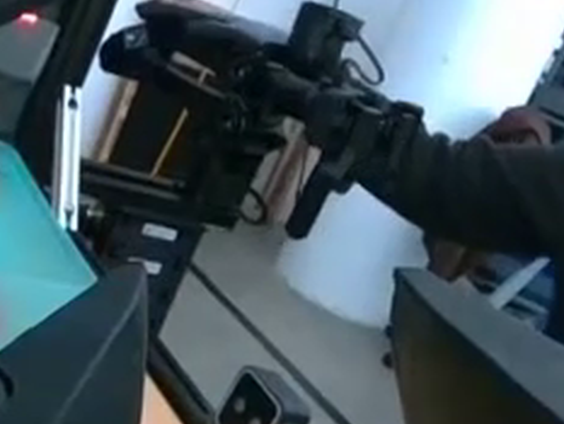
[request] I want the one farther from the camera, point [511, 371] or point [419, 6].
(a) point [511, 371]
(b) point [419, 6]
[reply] b
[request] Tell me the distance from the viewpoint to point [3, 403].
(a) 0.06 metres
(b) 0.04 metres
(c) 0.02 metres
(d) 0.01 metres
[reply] a
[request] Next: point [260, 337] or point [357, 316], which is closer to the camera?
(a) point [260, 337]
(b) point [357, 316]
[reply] a
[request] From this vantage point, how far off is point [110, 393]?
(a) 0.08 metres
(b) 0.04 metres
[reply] a
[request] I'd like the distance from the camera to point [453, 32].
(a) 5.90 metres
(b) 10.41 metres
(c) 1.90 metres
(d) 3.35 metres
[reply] d
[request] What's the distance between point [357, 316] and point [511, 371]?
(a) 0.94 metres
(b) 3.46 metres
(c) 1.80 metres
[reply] b
